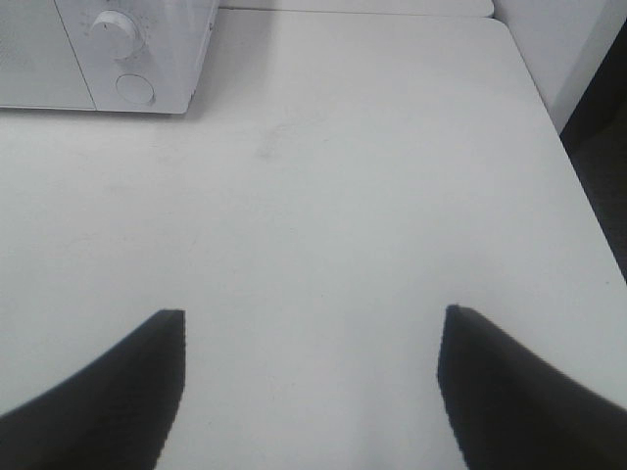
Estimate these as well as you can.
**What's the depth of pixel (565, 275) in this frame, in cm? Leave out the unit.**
41.5

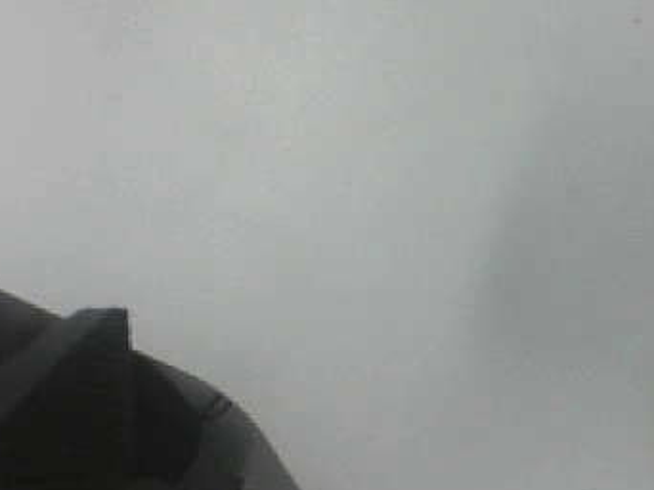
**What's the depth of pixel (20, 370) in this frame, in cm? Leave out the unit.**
10.3

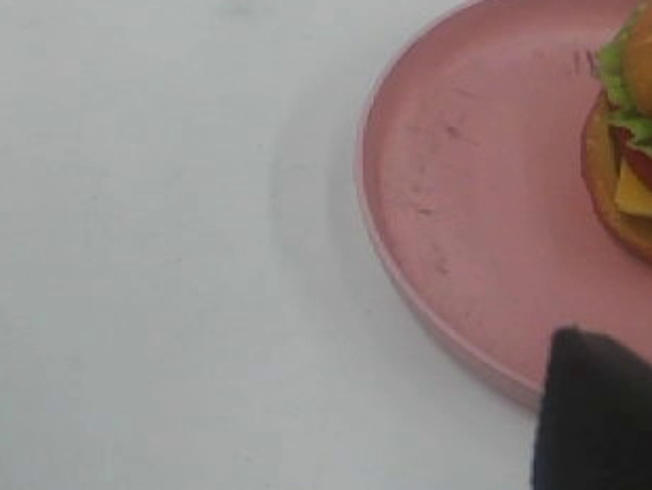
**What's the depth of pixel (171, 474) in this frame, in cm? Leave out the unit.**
36.1

